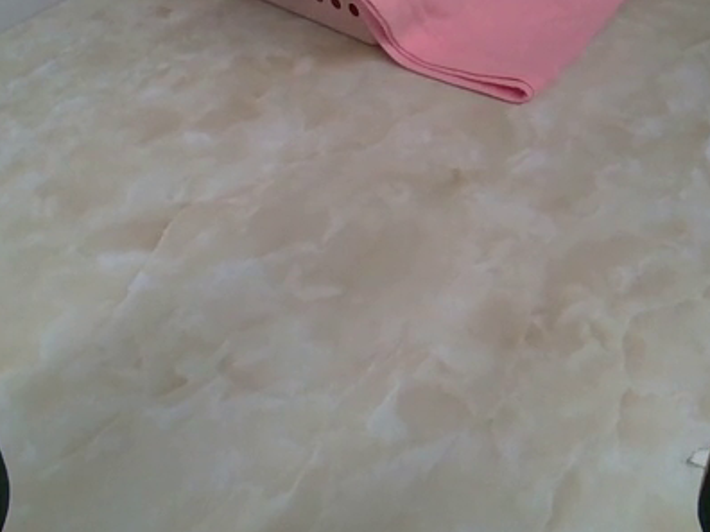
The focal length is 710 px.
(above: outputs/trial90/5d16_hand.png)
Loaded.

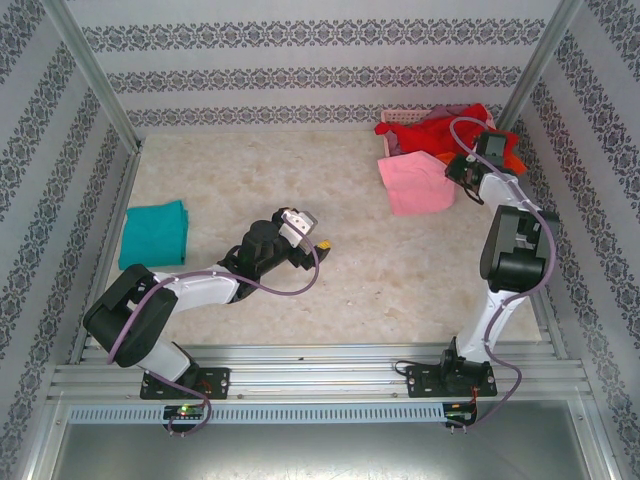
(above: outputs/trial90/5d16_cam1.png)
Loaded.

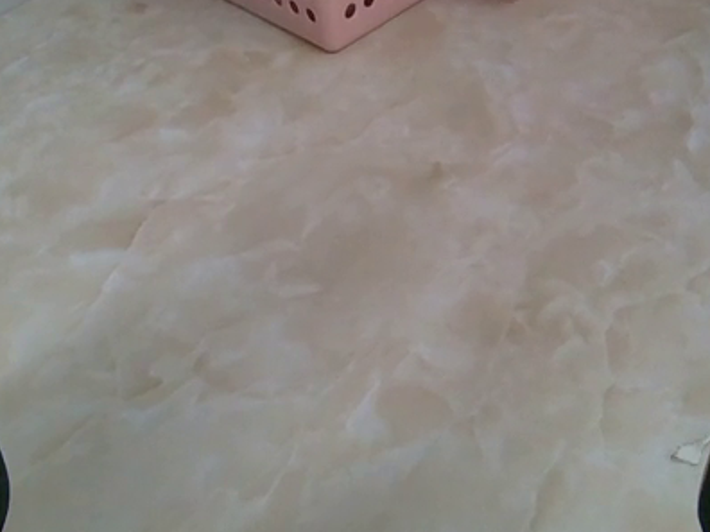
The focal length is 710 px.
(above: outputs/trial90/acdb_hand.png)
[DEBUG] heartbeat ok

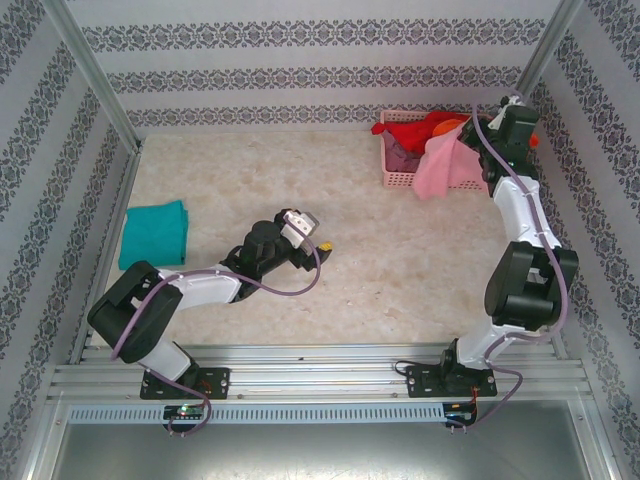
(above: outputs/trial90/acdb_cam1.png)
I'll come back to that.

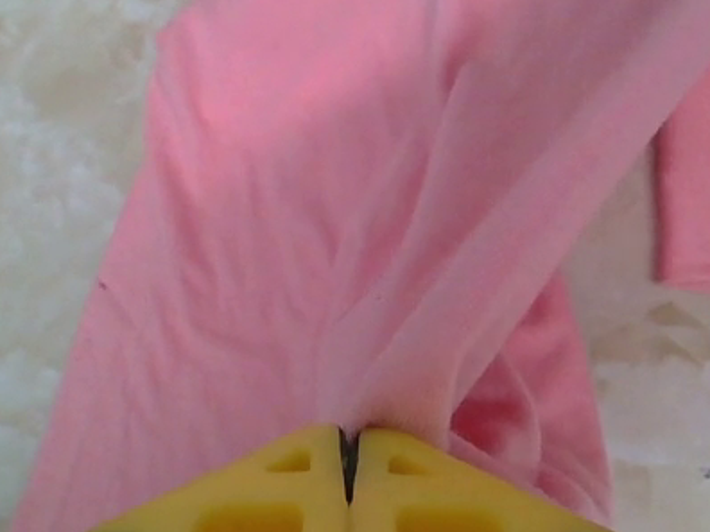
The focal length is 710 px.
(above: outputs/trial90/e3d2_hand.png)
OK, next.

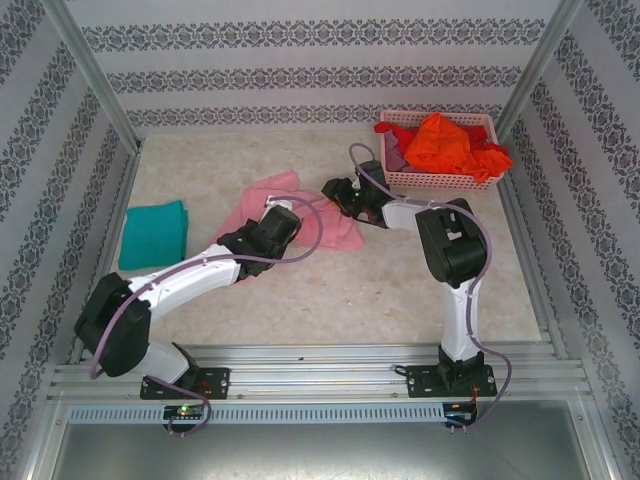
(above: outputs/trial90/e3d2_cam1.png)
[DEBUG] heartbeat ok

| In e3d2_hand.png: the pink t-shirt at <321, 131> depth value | 10.4 inches |
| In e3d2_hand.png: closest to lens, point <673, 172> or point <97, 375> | point <673, 172> |
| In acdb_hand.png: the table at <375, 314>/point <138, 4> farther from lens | point <138, 4> |
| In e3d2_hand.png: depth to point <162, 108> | 11.5 inches |
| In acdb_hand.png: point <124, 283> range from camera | 11.7 inches |
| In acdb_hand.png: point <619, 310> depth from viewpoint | 10.2 inches |
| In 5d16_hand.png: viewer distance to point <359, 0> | 14.2 inches |
